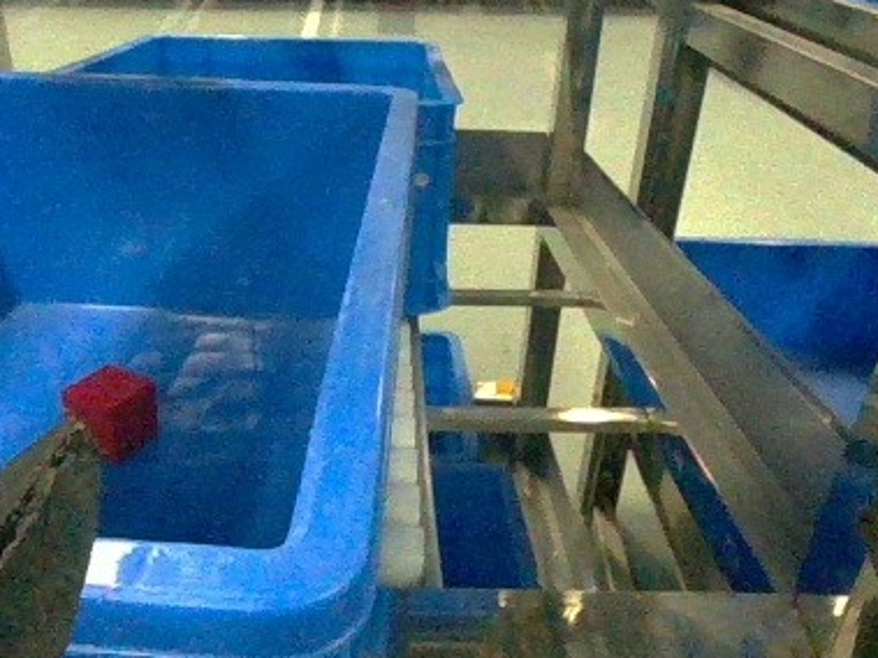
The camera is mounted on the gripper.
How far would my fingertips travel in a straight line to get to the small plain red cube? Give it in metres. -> approx. 0.426 meters
